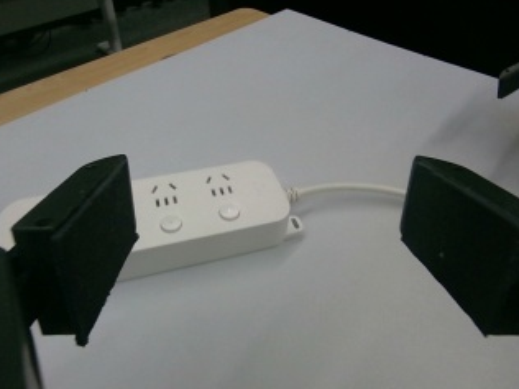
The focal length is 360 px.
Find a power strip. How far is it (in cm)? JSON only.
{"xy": [212, 210], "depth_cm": 26.1}
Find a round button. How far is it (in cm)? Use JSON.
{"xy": [171, 224], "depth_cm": 24.8}
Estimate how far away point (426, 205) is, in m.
0.10
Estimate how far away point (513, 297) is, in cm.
7.3
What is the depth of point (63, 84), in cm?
46.3
